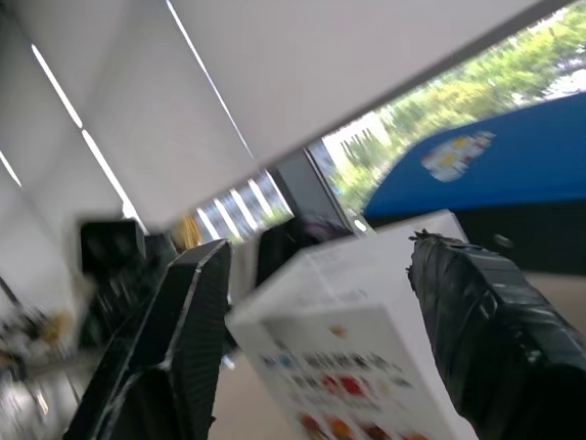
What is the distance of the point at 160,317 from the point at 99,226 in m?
0.217

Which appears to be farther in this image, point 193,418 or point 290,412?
point 290,412

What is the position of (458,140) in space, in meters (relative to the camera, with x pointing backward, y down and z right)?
(-0.484, -0.094, 0.197)

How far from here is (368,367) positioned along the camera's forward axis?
0.822ft

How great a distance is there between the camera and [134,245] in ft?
0.874

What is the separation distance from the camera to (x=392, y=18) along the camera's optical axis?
84.4 centimetres

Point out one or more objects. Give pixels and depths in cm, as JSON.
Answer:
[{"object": "box", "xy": [358, 369], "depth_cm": 25.8}]

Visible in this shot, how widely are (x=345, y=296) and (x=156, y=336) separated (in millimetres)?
193

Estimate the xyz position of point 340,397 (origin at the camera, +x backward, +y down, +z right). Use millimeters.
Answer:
(-283, 124, 33)

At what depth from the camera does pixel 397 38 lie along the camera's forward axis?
2.805 ft

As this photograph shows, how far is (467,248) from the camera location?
82mm

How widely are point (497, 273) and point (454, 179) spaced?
0.381 m

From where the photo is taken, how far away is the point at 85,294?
23.9 cm

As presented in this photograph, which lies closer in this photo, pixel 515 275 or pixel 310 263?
pixel 515 275

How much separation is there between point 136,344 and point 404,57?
92.1 cm

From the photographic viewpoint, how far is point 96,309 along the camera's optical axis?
0.227 m

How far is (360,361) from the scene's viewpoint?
0.253 metres

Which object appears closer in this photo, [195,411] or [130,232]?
[195,411]
